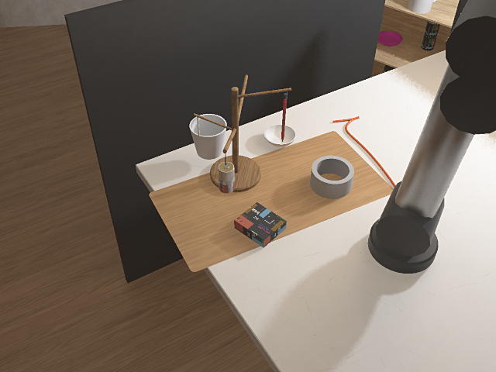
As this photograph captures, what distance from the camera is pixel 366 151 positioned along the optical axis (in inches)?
56.62

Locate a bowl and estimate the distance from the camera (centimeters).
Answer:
(275,135), 148.2 centimeters

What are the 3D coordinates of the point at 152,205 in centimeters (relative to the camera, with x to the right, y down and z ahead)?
(-33.5, 6.9, 200.7)

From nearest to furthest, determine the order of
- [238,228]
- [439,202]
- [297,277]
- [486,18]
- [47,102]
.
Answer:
[486,18]
[439,202]
[297,277]
[238,228]
[47,102]

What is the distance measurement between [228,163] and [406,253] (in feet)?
1.31

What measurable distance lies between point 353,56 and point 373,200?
92.7 cm

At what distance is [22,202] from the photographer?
250.1 centimetres

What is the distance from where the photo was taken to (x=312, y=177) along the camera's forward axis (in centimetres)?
132.2

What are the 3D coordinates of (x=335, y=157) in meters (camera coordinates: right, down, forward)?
(0.206, -0.067, 1.354)

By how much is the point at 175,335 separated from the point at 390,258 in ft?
3.63

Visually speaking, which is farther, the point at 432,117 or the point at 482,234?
the point at 482,234

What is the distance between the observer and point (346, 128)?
1.50 meters

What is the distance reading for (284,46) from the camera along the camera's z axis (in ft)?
6.16

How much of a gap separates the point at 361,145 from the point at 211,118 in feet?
1.28

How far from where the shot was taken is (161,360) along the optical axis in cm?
196.6

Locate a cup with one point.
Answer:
(211, 143)

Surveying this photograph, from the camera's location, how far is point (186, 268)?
7.384ft

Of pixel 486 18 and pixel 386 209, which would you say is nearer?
pixel 486 18

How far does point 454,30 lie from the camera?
0.81 meters
